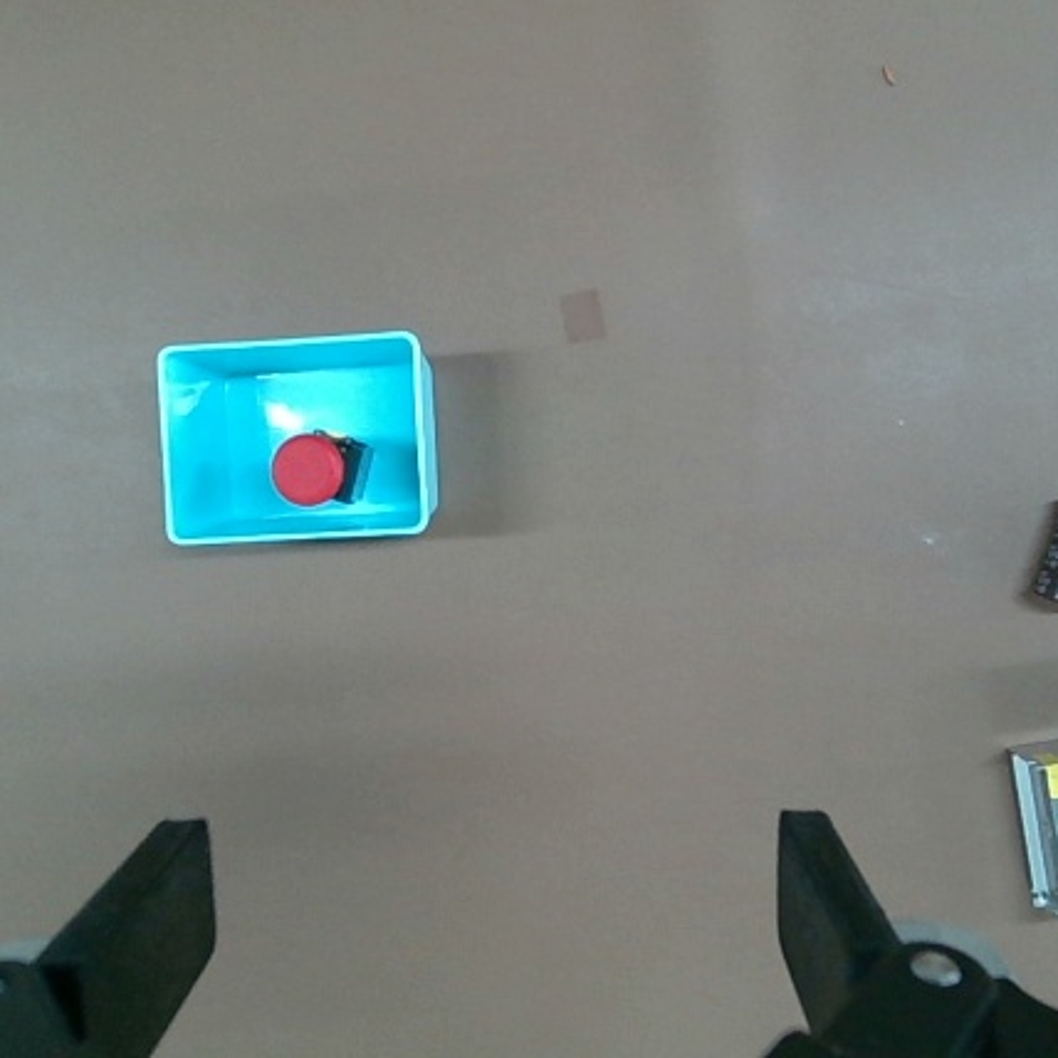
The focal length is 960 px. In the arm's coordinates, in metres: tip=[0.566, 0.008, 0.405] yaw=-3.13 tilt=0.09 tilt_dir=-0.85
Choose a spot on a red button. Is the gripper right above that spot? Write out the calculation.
Red button: at (310, 463)
Going straight down, the gripper lands at: (587, 566)
Gap right in the image ≈ -0.140 m
Gap up in the image ≈ 0.066 m
Image right, in the arm's axes = (cos(yaw), sin(yaw)) = (cos(-3.13), sin(-3.13)) = (-1.000, -0.012)
Image up, in the arm's axes = (-sin(yaw), cos(yaw)) = (0.012, -1.000)
Move = gap right × image right + gap up × image up = -0.140 × (-1.000, -0.012) + 0.066 × (0.012, -1.000) = (0.141, -0.064) m
New position = tip + move = (0.566, 0.008) + (0.141, -0.064) = (0.707, -0.056) m
Distance to move = √(0.141² + (-0.064)²) = 0.155 m
Lined up (within 0.02 m)? 0.155 ≥ 0.02, so no
